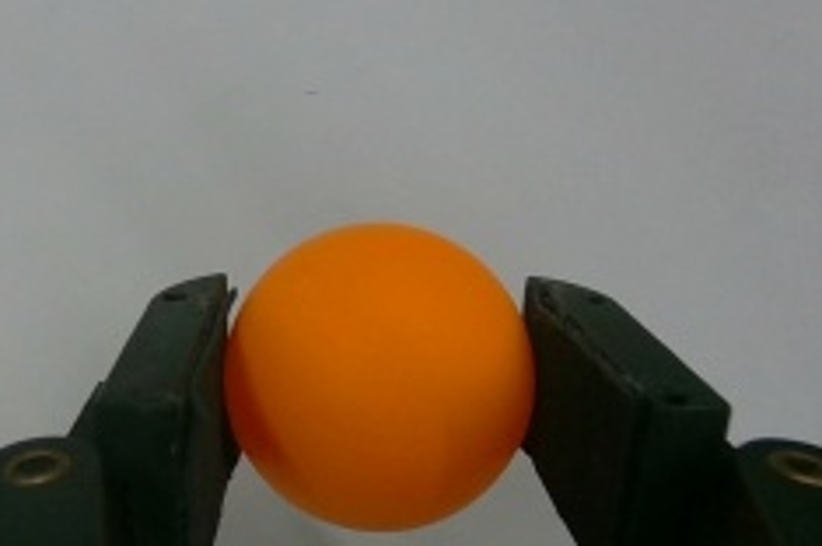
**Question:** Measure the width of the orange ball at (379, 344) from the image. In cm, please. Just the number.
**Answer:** 3.3

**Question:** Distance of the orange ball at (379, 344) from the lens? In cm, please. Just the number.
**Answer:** 7.5

